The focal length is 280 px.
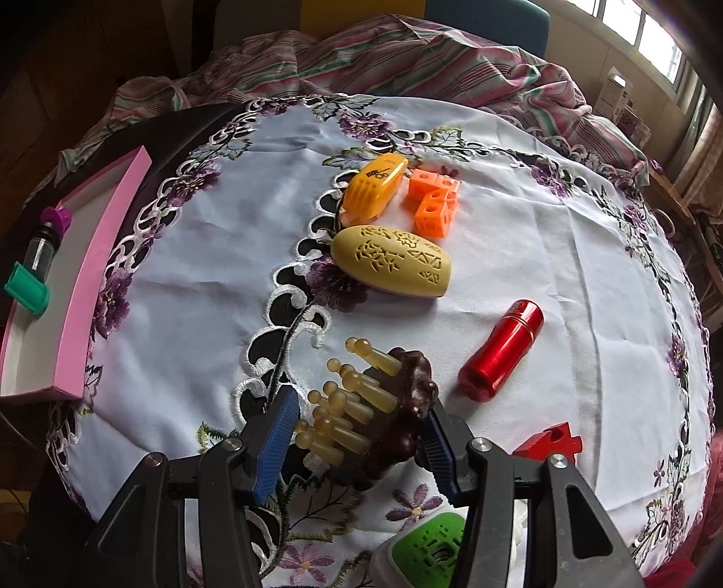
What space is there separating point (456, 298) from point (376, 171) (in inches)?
4.31

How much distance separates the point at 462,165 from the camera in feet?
0.764

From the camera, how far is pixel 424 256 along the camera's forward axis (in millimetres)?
158

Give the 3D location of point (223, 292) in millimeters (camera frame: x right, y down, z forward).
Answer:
(-87, -15, 168)

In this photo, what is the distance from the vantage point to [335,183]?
0.220 m

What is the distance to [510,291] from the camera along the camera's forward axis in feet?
0.586

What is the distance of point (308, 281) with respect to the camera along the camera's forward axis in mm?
175

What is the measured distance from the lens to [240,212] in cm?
20.2

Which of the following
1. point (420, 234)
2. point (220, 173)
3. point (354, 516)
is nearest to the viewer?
point (354, 516)

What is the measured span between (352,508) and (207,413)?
0.306 feet

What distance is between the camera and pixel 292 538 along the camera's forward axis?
105mm

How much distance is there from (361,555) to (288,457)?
0.066 meters

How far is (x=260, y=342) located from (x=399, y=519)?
12.5 cm

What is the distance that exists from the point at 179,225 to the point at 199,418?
0.161 metres

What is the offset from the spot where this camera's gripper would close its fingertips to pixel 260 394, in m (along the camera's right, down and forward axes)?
(-0.052, 0.006, 0.012)

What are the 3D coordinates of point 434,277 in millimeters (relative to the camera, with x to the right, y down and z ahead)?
(47, -22, 158)

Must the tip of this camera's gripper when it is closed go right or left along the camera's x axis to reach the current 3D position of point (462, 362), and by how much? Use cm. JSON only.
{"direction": "right", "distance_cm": 6.3}

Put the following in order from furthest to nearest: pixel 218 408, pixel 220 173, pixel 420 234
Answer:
1. pixel 220 173
2. pixel 420 234
3. pixel 218 408

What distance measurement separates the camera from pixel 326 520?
0.365ft

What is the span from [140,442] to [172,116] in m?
0.565

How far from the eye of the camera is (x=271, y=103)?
0.979ft

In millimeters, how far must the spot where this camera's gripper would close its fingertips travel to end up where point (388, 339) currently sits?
43

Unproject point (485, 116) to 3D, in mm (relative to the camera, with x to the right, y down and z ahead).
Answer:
(183, -281, 284)

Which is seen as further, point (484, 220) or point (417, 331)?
point (484, 220)

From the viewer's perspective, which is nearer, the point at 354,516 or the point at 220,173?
the point at 354,516

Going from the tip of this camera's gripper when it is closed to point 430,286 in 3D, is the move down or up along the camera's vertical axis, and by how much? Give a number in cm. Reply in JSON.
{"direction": "up", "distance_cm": 5.4}

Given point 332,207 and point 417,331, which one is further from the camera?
point 332,207
